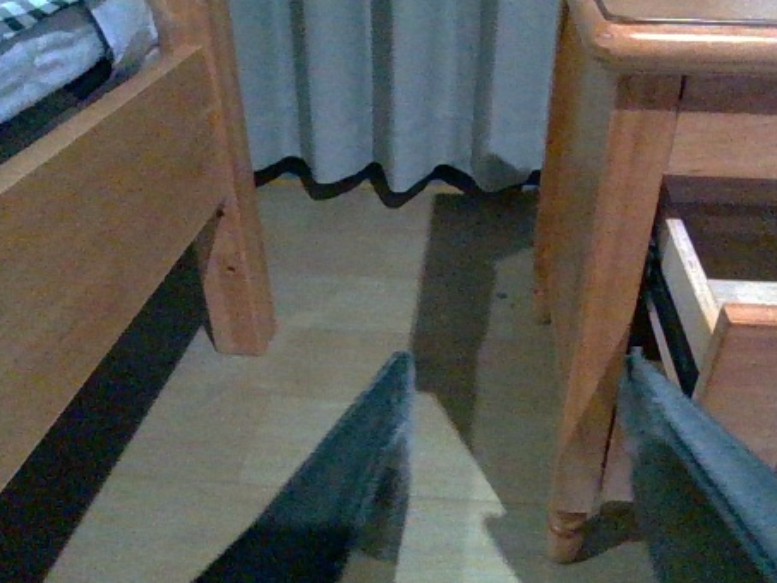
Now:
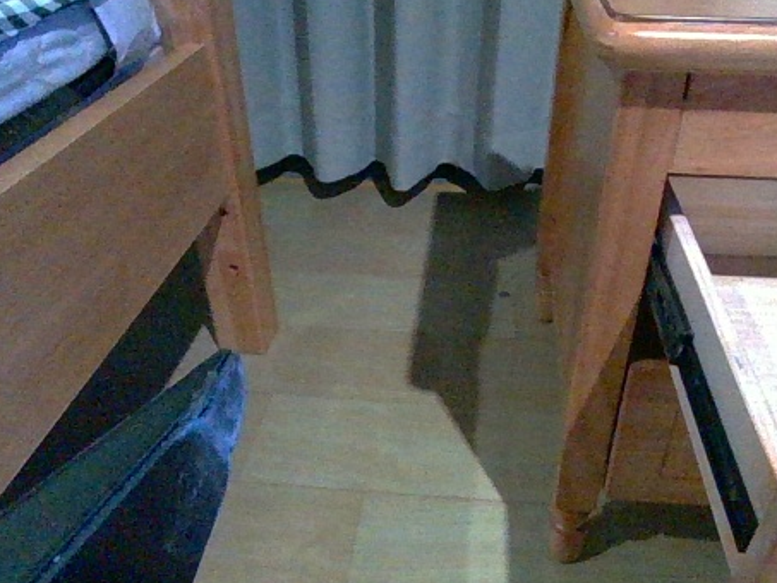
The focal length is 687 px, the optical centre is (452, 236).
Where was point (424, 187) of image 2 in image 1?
[421, 189]
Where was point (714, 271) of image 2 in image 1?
[709, 275]
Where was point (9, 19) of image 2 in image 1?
[6, 21]
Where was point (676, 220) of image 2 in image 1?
[672, 223]
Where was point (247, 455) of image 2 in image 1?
[246, 456]
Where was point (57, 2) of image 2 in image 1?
[54, 4]
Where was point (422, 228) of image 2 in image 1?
[420, 230]
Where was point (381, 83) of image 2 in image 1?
[379, 84]
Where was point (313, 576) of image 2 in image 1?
hidden
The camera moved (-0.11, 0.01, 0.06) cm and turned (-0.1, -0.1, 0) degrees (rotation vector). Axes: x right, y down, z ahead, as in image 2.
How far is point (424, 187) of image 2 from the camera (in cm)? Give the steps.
In image 1: (421, 189)
Lens distortion: small
With the camera's turn undone = (421, 189) rotated by (0.1, 0.1, 0) degrees = (422, 188)
Shift in x = 422 − 424 = -2 px, too small to triangulate
Depth ≈ 122.7 cm
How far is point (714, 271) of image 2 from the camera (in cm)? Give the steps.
In image 1: (709, 275)
Lens distortion: small
With the camera's turn undone = (709, 275) rotated by (0.1, 0.1, 0) degrees = (710, 274)
Shift in x = 710 − 714 = -4 px, too small to triangulate
Depth ≈ 42.7 cm
